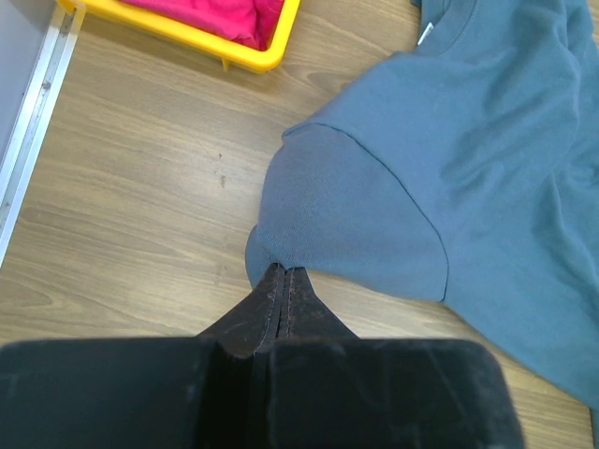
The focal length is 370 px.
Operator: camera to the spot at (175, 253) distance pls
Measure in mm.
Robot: 365 millimetres.
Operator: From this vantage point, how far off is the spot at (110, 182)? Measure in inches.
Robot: 14.0 inches.
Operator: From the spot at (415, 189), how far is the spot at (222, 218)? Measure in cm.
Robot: 19.1 centimetres.
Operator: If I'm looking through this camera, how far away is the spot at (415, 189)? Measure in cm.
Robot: 35.0 centimetres.
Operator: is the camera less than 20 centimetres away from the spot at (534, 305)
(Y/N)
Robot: N.
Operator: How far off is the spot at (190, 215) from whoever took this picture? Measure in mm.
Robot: 365 millimetres.
